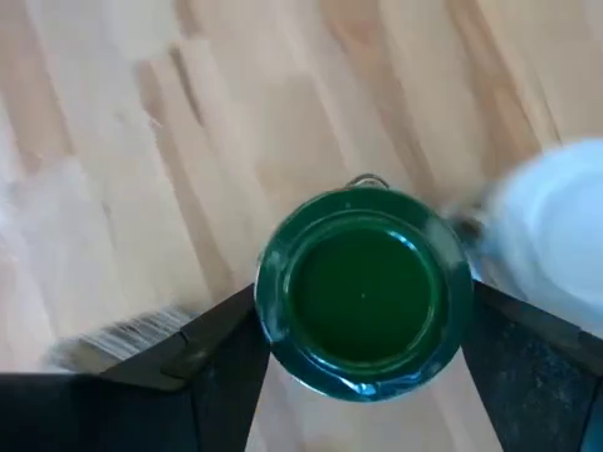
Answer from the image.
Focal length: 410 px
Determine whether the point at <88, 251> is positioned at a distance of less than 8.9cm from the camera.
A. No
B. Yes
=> A
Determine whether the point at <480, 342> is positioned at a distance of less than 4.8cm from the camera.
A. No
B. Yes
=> A
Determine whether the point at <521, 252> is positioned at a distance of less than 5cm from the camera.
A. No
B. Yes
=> A
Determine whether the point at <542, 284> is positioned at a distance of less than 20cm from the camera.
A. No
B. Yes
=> B
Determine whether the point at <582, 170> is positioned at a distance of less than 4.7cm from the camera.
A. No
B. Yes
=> A
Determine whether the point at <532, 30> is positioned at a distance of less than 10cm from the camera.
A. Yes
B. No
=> B
